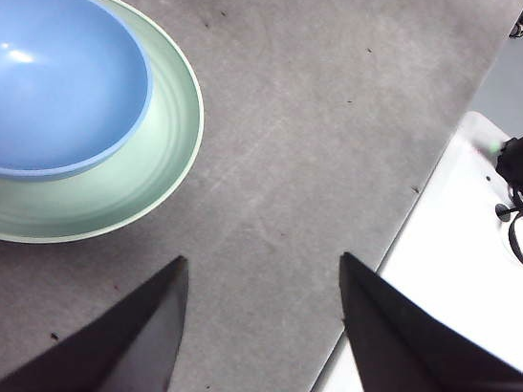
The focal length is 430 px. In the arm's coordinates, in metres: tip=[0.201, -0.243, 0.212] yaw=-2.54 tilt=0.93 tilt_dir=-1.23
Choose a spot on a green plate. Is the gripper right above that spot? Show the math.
Green plate: pixel (82, 206)
Spot straight below the gripper: (171, 351)
Gap right in the image ≈ -0.068 m
Gap up in the image ≈ 0.078 m
Image right, in the arm's axes = (cos(yaw), sin(yaw)) = (cos(-2.54), sin(-2.54)) = (-0.824, -0.566)
Image up, in the arm's axes = (-sin(yaw), cos(yaw)) = (0.566, -0.824)
Move = gap right * image right + gap up * image up = -0.068 * (-0.824, -0.566) + 0.078 * (0.566, -0.824) = (0.100, -0.026) m
Goal = tip + move = (0.201, -0.243) + (0.100, -0.026) = (0.301, -0.269) m
Distance to move = sqrt(0.100^2 + (-0.026)^2) = 0.103 m
Lined up (within 0.02 m)? 0.103 >= 0.02, so no
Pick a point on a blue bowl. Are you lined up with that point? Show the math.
Blue bowl: pixel (53, 76)
Spot straight below the gripper: (171, 351)
Gap right in the image ≈ -0.102 m
Gap up in the image ≈ 0.161 m
Image right, in the arm's axes = (cos(yaw), sin(yaw)) = (cos(-2.54), sin(-2.54)) = (-0.824, -0.566)
Image up, in the arm's axes = (-sin(yaw), cos(yaw)) = (0.566, -0.824)
Move = gap right * image right + gap up * image up = -0.102 * (-0.824, -0.566) + 0.161 * (0.566, -0.824) = (0.175, -0.075) m
Goal = tip + move = (0.201, -0.243) + (0.175, -0.075) = (0.376, -0.318) m
Distance to move = sqrt(0.175^2 + (-0.075)^2) = 0.190 m
Lined up (within 0.02 m)? 0.190 >= 0.02, so no
